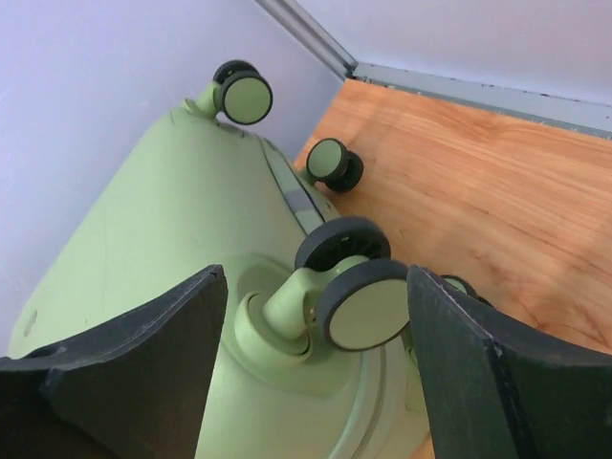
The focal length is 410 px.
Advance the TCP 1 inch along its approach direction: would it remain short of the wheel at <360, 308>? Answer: No.
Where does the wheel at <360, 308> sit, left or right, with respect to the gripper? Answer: right
